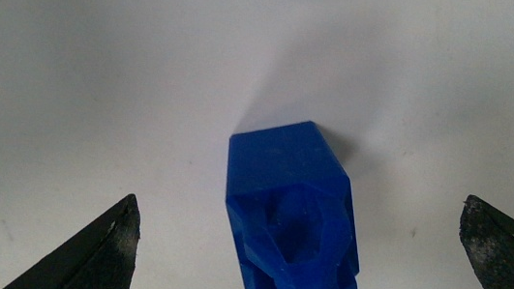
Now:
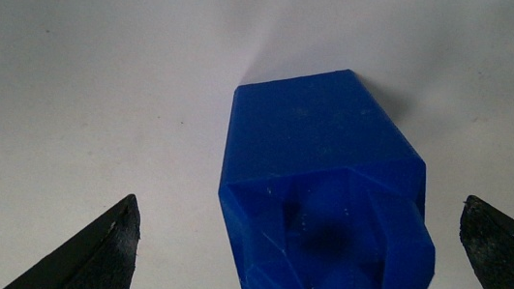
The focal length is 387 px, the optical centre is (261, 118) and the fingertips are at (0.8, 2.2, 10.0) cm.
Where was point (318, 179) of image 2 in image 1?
[286, 191]
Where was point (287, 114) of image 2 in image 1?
[267, 154]
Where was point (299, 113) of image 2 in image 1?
[274, 151]
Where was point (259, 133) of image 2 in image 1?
[250, 166]
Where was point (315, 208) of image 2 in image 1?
[285, 209]
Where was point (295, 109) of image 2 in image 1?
[272, 148]
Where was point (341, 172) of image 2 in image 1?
[299, 185]
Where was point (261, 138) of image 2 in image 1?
[251, 169]
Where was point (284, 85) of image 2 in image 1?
[264, 133]
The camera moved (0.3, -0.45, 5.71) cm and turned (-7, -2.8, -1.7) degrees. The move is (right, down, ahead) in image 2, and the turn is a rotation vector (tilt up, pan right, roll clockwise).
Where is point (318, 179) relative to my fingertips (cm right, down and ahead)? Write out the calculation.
In image 1: (286, 191)
Lens distortion: small
With the camera's turn undone = (286, 191) rotated by (7, 2.8, 1.7) degrees = (303, 144)
Parallax in y = 144 - 179 = -35 px
Pixels from centre = 144 - 118 = 26 px
Depth = (focal length · move down - pixels from centre · move ahead) / parallax = (387 · (-0.45) - 26 · 5.71) / (-35) = (-174.15 - 148.46) / (-35) = -322.61 / (-35) = 9.2 cm
Right of the camera = (x - centre x) · depth / focal length = (318 - 261) · 9.2 / 387 = 1.4 cm
Down from the camera = (y - centre y) · depth / focal length = (179 - 118) · 9.2 / 387 = 1.5 cm
From the fingertips = (right, down, depth) - fingertips = (1.4, 1.5, 9.2) - (0.8, 2.2, 10.0) = (0.6, -0.7, -0.8) cm
If I closed now, would that point be between the fingertips? maybe
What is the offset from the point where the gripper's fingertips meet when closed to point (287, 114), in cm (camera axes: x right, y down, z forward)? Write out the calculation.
In image 1: (267, 154)
Lens distortion: small
With the camera's turn undone = (267, 154) rotated by (7, 2.8, 1.7) degrees = (286, 107)
Parallax in y = 107 - 114 = -7 px, too small to triangulate
Estimated depth ≈ 11.4 cm
Right of the camera = (x - centre x) · depth / focal length = (287 - 261) · 11.4 / 387 = 0.8 cm
Down from the camera = (y - centre y) · depth / focal length = (114 - 118) · 11.4 / 387 = -0.1 cm
From the fingertips = (right, down, depth) - fingertips = (0.8, -0.1, 11.4) - (0.8, 2.2, 10.0) = (0.0, -2.3, 1.4) cm
If I closed now, would that point be between the fingertips? no
